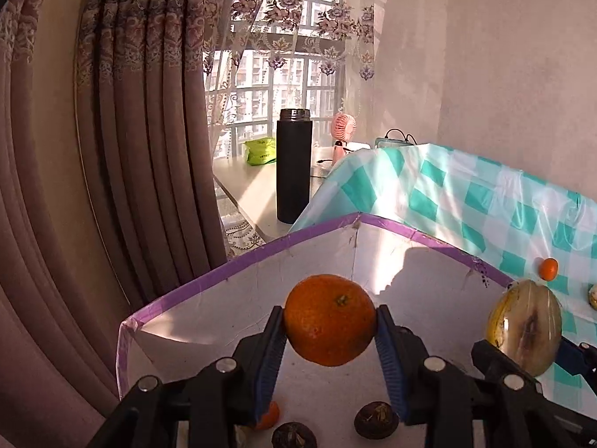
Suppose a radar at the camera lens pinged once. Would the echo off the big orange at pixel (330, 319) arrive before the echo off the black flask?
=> yes
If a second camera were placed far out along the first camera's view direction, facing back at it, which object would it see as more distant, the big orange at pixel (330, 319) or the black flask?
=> the big orange
